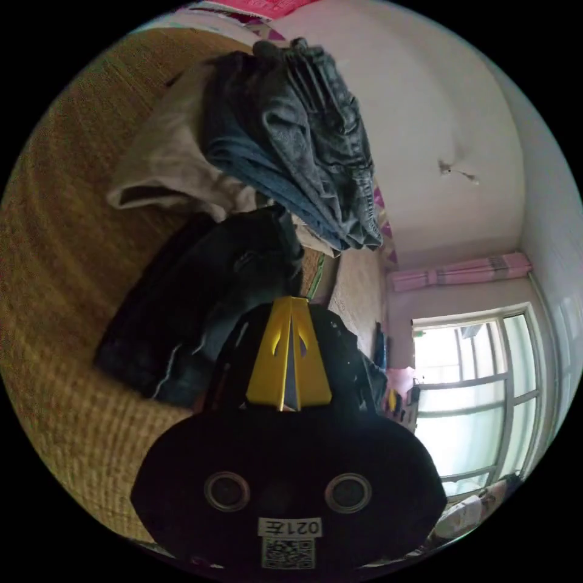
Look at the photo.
How far does the point at (408, 381) lie from the point of view of this shot? Roughly is fine. Don't use digits.
one thousand one hundred eight millimetres
How far does the point at (416, 239) lie from the point of view of this shot? Roughly is fine. Don't use digits.
one thousand five hundred seventy-six millimetres
How far does the point at (387, 215) lie from the point of view of this shot? Roughly is fine. Don't use digits.
one thousand four hundred eighty-six millimetres
How far does the point at (421, 180) lie from the point of view of this shot? Roughly is fine. Don't use digits.
one thousand seventy-nine millimetres
